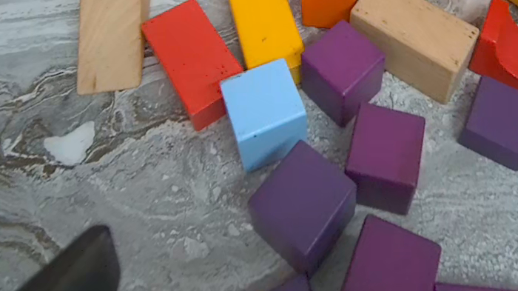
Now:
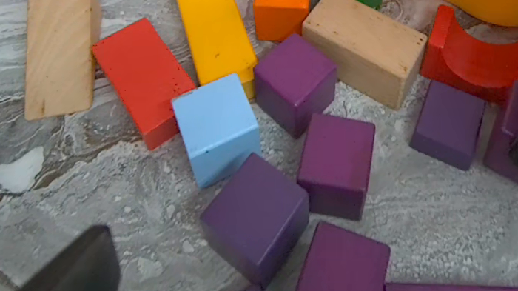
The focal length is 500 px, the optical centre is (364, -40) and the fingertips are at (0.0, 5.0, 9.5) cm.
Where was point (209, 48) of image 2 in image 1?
[256, 32]
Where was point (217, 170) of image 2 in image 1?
[263, 155]
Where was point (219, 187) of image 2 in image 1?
[266, 171]
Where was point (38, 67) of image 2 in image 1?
[90, 43]
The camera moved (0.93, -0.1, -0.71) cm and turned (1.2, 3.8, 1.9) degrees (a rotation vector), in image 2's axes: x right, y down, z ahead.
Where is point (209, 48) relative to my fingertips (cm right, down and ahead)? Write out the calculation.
In image 1: (256, 32)
Lens distortion: small
Corrected for the turn = (256, 32) rotated by (-1.2, -3.8, -1.9) degrees = (223, 48)
Disparity in x = 223 − 209 = 14 px
Pixels from centre = 223 − 364 = -141 px
Depth = (focal length × move right − pixels from centre × move ahead) ÷ disparity = (500 × 0.93 − (-141) × (-0.71)) ÷ 14 = (465 − 100.11) ÷ 14 = 364.89 ÷ 14 = 26.1 cm
Right of the camera ≈ -8.1 cm
Down from the camera ≈ 4.3 cm
Offset = (right, down, depth) − fingertips = (-8.1, 4.3, 26.1) − (0.0, 5.0, 9.5) = (-8.1, -0.7, 16.6) cm
If I closed now, would that point be between the fingertips? no
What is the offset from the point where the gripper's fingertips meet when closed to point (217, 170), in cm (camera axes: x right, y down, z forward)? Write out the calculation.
In image 1: (263, 155)
Lens distortion: small
Corrected for the turn = (263, 155) rotated by (-1.2, -3.8, -1.9) degrees = (234, 174)
Disparity in x = 234 − 217 = 17 px
Pixels from centre = 234 − 364 = -130 px
Depth = (focal length × move right − pixels from centre × move ahead) ÷ disparity = (500 × 0.93 − (-130) × (-0.71)) ÷ 17 = (465 − 92.3) ÷ 17 = 372.7 ÷ 17 = 21.9 cm
Right of the camera ≈ -6.5 cm
Down from the camera ≈ 8.6 cm
Offset = (right, down, depth) − fingertips = (-6.5, 8.6, 21.9) − (0.0, 5.0, 9.5) = (-6.5, 3.6, 12.4) cm
If I closed now, would that point be between the fingertips? no
